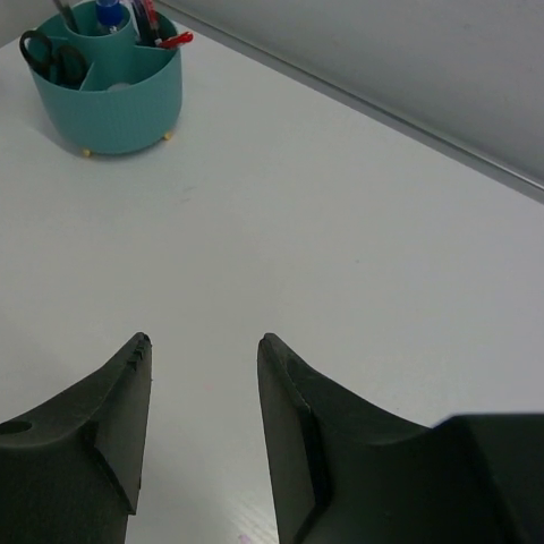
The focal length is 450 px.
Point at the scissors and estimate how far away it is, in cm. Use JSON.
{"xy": [70, 65], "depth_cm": 41.7}
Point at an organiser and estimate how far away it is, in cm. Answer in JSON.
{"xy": [122, 110], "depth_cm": 41.2}
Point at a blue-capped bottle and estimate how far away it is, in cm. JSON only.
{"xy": [108, 27], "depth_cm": 40.6}
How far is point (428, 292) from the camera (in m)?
0.400
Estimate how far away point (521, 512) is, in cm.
3.0
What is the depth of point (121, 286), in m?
0.402
